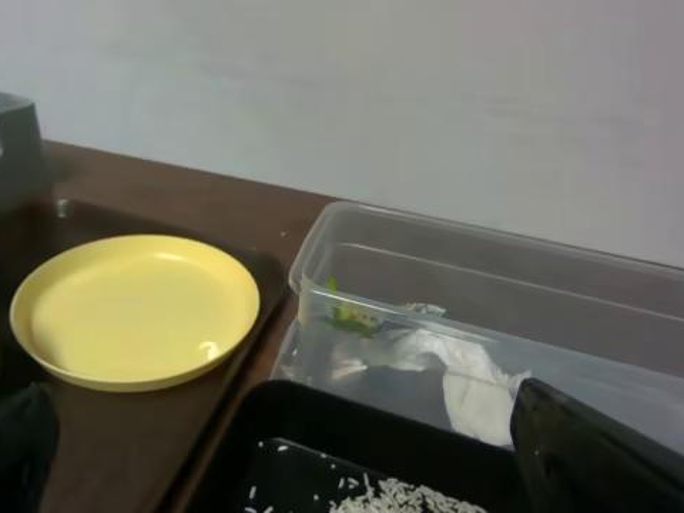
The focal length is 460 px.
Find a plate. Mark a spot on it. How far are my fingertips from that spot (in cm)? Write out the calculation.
Where the fingertips would meet: at (274, 424), depth ≈ 9.5 cm
Plate: at (134, 308), depth ≈ 37.4 cm
Forward = object depth - fingertip depth = 37.4 - 9.5 = 27.9 cm
Right of the fingertips ≈ -11.4 cm
Down from the fingertips ≈ 0.9 cm
Total distance = √(forward² + right² + down²) = √(27.9² + (-11.4)² + 0.9²) = 30.2 cm
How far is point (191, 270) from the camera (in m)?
0.42
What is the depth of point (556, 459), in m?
0.08
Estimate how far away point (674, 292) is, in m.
0.32
